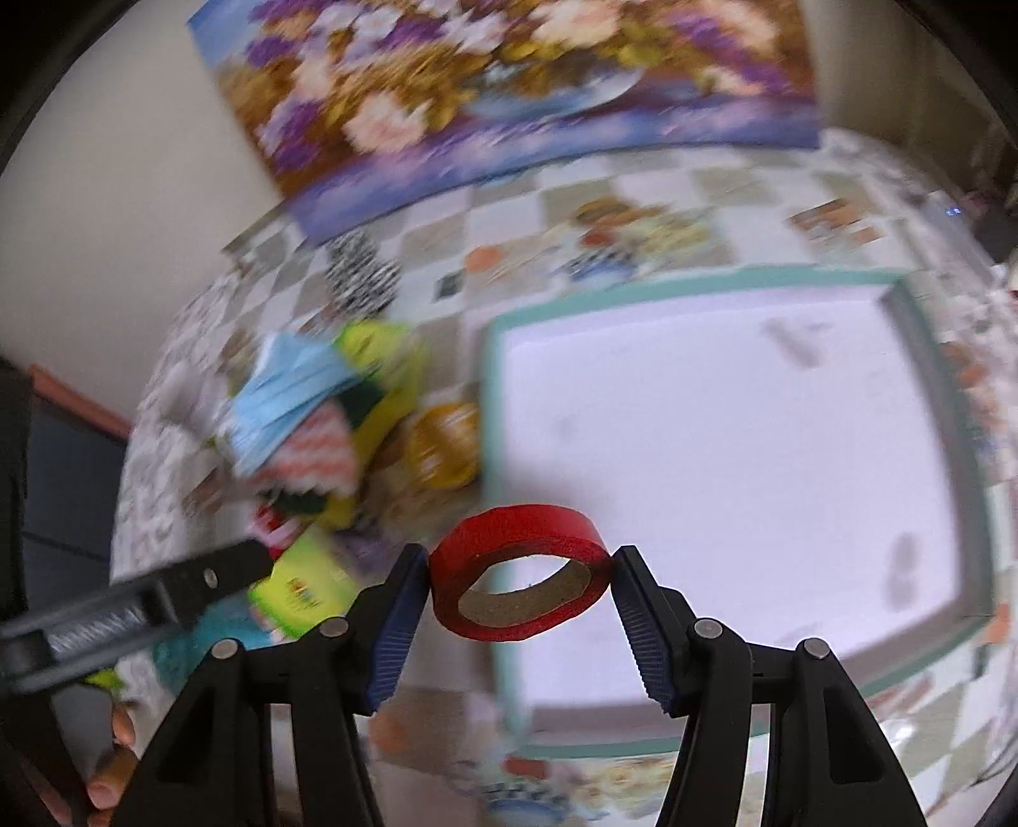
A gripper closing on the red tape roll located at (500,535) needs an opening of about 5.2 cm.
